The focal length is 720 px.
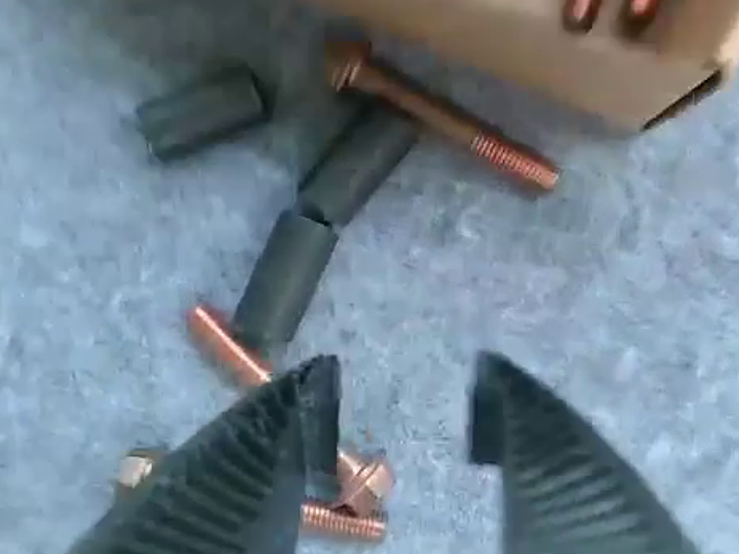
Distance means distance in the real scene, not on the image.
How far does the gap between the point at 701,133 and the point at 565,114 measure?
0.038 m

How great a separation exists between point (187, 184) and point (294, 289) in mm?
45

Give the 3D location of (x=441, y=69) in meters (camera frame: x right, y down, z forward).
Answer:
(0.021, -0.060, 0.206)

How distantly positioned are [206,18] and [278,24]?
2.2 cm

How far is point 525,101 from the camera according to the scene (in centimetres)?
20.3

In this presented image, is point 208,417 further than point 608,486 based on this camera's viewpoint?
Yes

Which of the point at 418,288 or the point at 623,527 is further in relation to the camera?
the point at 418,288

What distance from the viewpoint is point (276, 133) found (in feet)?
0.695

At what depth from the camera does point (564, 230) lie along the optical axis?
20.2cm

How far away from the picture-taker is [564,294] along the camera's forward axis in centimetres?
20.2

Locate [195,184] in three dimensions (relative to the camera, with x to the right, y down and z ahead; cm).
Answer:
(-5.1, -2.7, 21.6)

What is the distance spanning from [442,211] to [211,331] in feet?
0.243

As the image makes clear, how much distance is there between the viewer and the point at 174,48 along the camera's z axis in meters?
0.217

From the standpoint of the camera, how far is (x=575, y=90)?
191mm

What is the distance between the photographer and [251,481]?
0.323 ft

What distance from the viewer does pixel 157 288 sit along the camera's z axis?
8.56 inches

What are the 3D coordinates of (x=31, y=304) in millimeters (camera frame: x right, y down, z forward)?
(-99, 8, 222)

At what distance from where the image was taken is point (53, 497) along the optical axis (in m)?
0.221

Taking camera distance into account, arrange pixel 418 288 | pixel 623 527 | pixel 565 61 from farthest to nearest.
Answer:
pixel 418 288, pixel 565 61, pixel 623 527

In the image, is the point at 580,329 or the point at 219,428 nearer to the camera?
the point at 219,428

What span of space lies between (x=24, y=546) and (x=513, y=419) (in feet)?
0.575

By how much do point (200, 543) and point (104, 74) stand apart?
171mm

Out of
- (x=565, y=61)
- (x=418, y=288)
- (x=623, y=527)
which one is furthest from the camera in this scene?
(x=418, y=288)
